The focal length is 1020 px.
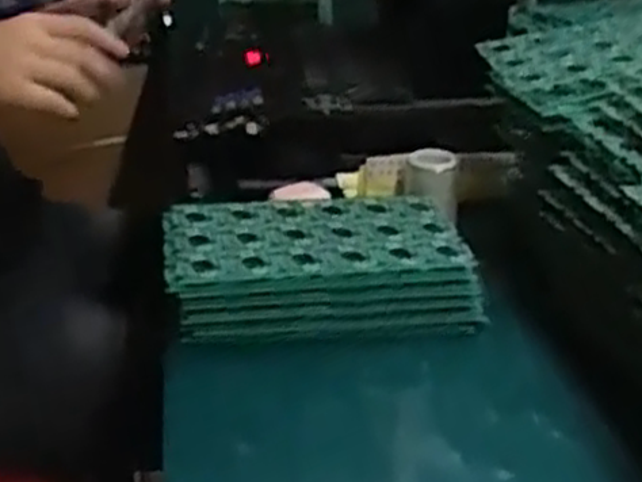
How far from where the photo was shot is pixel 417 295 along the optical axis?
2.316 ft

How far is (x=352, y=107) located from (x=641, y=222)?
379mm

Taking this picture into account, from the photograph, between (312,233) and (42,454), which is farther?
(42,454)

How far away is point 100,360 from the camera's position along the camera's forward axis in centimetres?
95.4

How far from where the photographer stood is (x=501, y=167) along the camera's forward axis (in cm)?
87.7

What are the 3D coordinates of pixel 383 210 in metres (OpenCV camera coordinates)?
(0.048, -0.023, 0.776)

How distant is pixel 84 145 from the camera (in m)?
1.631

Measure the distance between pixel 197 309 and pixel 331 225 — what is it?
128mm

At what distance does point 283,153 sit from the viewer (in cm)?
91.7

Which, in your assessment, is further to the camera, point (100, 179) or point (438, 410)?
point (100, 179)

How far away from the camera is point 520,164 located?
2.872 feet

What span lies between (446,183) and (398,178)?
0.043m

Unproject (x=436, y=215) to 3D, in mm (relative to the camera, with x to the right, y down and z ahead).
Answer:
(87, -19, 769)

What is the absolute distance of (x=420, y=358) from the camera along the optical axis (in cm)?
68.3

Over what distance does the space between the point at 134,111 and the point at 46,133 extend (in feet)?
0.490

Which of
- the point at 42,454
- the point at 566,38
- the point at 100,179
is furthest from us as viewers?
the point at 100,179

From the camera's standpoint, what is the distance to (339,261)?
2.314ft

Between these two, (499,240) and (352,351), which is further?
(499,240)

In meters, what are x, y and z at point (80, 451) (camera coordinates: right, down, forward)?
(-0.232, 0.203, 1.003)

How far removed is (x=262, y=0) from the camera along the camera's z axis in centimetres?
127.9

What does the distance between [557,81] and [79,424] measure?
554 mm

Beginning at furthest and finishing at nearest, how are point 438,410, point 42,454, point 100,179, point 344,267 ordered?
point 100,179 → point 42,454 → point 344,267 → point 438,410

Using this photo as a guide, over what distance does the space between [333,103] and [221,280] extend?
29.3 cm
